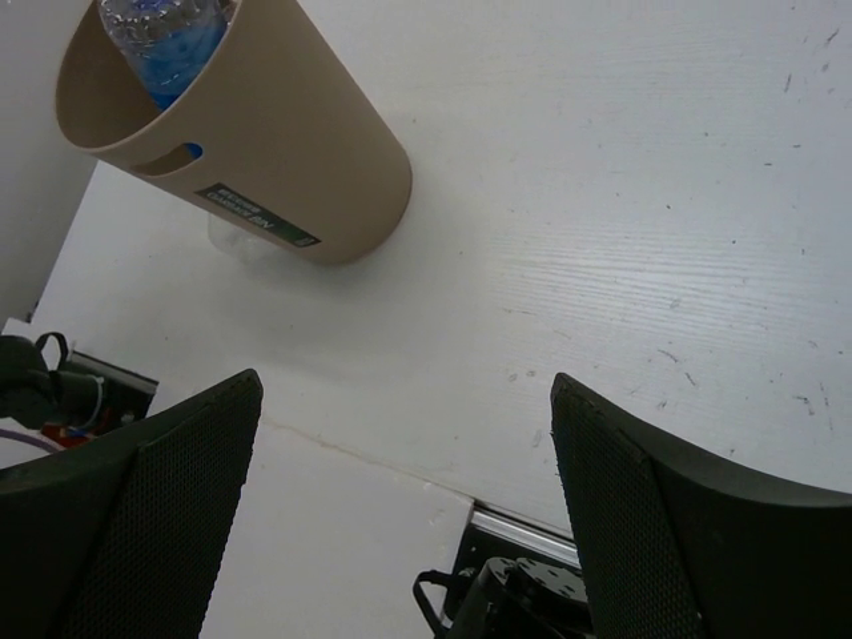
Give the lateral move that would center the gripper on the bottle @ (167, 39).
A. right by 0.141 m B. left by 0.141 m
B.
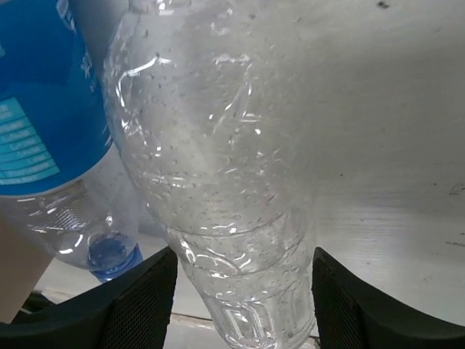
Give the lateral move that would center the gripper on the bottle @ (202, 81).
left by 0.010 m
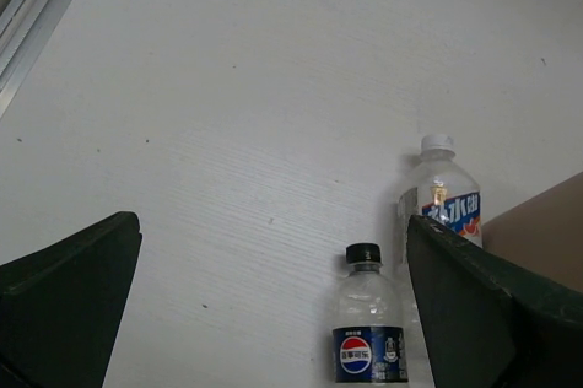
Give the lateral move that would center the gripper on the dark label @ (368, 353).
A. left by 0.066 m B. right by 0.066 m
B.
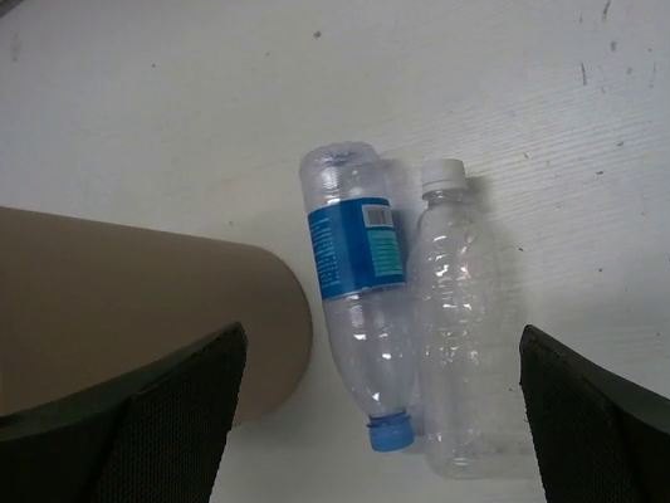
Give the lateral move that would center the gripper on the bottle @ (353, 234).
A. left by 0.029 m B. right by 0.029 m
A.
